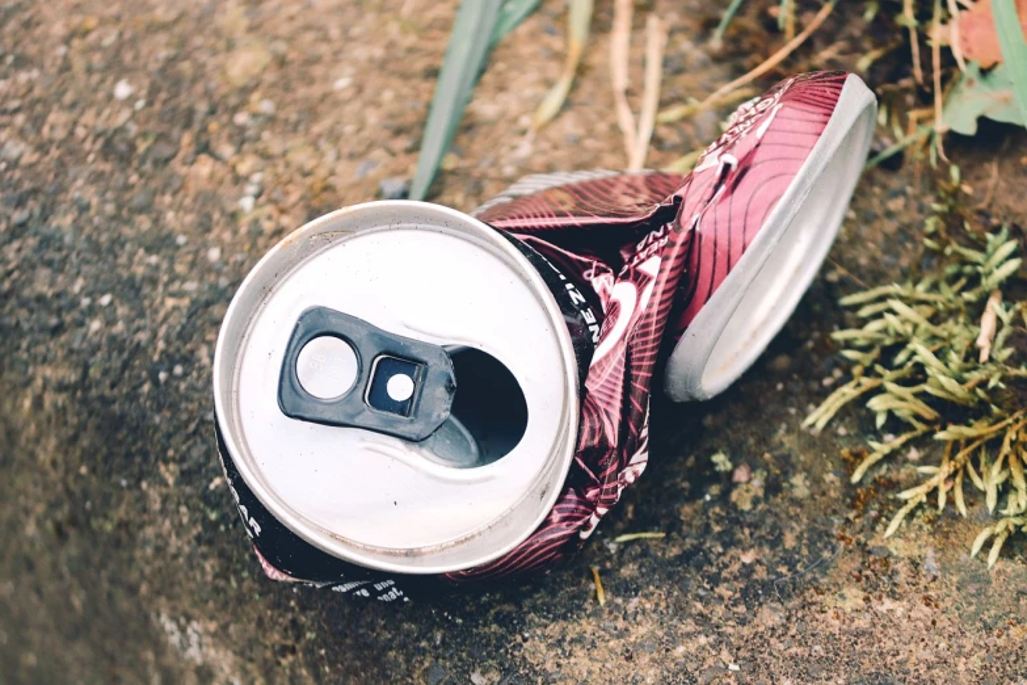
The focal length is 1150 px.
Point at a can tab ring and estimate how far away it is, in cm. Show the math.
Position in the image: (363, 377)
Edge pixels: (285, 356), (451, 400)
Apparent span = √((451 − 285)² + (400 − 356)²) = 172 px
Actual span ≈ 2.4 cm
Distance from the camera = focal length × actual span ÷ apparent span = 1150 × 2.4 ÷ 172 = 16.0 cm
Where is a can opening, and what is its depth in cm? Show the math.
Position in the image: (484, 410)
Edge pixels: (483, 352), (485, 465)
Apparent span = √((485 − 483)² + (465 − 352)²) = 113 px
Actual span ≈ 1.8 cm
Distance from the camera = focal length × actual span ÷ apparent span = 1150 × 1.8 ÷ 113 = 18.3 cm
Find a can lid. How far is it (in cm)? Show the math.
Position in the image: (335, 364)
Edge pixels: (295, 232), (505, 550)
Apparent span = √((505 − 295)² + (550 − 232)²) = 381 px
Actual span ≈ 5.5 cm
Distance from the camera = focal length × actual span ÷ apparent span = 1150 × 5.5 ÷ 381 = 16.6 cm
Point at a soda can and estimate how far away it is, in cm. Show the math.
Position in the image: (513, 345)
Edge pixels: (240, 503), (865, 151)
Apparent span = √((865 − 240)² + (503 − 151)²) = 717 px
Actual span ≈ 10.7 cm
Distance from the camera = focal length × actual span ÷ apparent span = 1150 × 10.7 ÷ 717 = 17.2 cm
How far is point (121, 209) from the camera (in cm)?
25.5
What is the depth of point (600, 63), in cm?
26.5
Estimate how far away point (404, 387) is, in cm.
16.2
